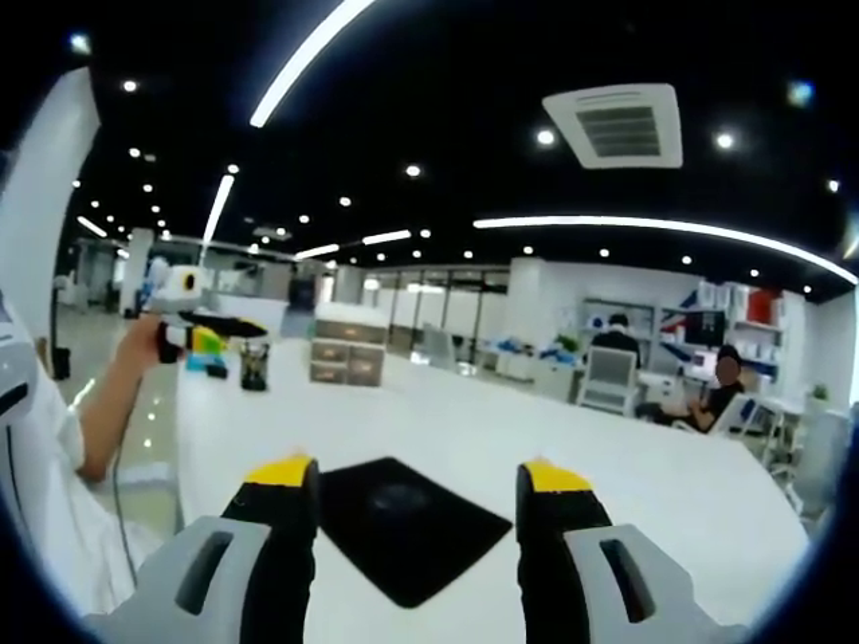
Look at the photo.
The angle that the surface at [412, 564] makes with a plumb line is 89°.
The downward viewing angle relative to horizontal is 2°.
